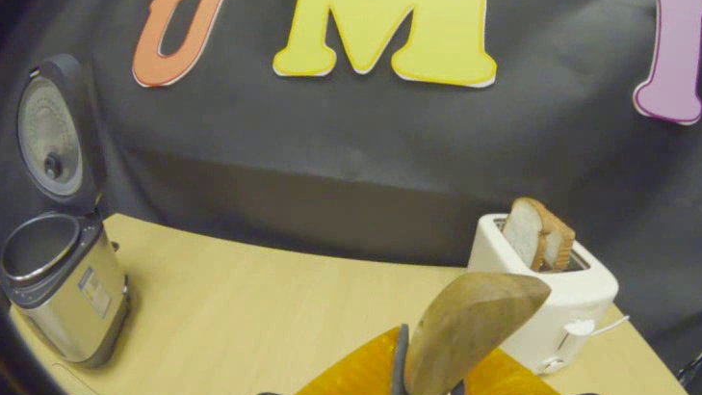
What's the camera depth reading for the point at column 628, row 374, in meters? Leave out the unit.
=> 0.224
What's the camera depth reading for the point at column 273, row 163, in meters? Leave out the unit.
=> 0.520
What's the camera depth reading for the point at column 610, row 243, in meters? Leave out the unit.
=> 0.416
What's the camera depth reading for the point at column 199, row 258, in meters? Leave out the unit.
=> 0.542
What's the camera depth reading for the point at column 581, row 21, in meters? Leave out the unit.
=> 0.290
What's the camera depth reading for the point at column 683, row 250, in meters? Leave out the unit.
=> 0.328
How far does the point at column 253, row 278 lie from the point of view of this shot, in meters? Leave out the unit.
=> 0.491
